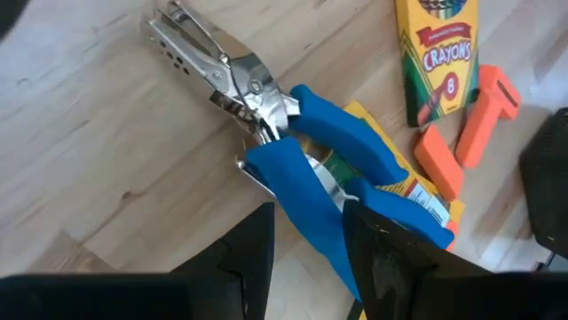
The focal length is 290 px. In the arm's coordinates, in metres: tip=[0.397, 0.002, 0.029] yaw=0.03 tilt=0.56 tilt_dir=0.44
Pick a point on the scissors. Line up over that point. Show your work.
Scissors: pixel (293, 152)
Where the gripper would land: (304, 209)
Error right in the picture ~ -0.004 m
Error up in the picture ~ 0.022 m
Picture right, in the arm's axes = (cos(yaw), sin(yaw)) = (cos(0.03), sin(0.03)) = (1.000, 0.030)
Picture up, in the arm's axes = (-sin(yaw), cos(yaw)) = (-0.030, 1.000)
Move = error right * picture right + error up * picture up = -0.004 * (1.000, 0.030) + 0.022 * (-0.030, 1.000) = (-0.005, 0.022) m
New position = tip + move = (0.397, 0.002) + (-0.005, 0.022) = (0.392, 0.024) m
Distance to move = sqrt((-0.005)**2 + 0.022**2) = 0.023 m
Lined up already (within 0.02 m)? 0.023 >= 0.02, so no
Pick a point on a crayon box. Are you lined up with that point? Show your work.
Crayon box: pixel (440, 53)
Where the gripper would land: (304, 209)
Error right in the picture ~ 0.115 m
Error up in the picture ~ 0.077 m
Picture right, in the arm's axes = (cos(yaw), sin(yaw)) = (cos(0.03), sin(0.03)) = (1.000, 0.030)
Picture up, in the arm's axes = (-sin(yaw), cos(yaw)) = (-0.030, 1.000)
Move = error right * picture right + error up * picture up = 0.115 * (1.000, 0.030) + 0.077 * (-0.030, 1.000) = (0.113, 0.080) m
New position = tip + move = (0.397, 0.002) + (0.113, 0.080) = (0.510, 0.082) m
Distance to move = sqrt(0.113**2 + 0.080**2) = 0.138 m
Lined up (within 0.02 m)? 0.138 >= 0.02, so no
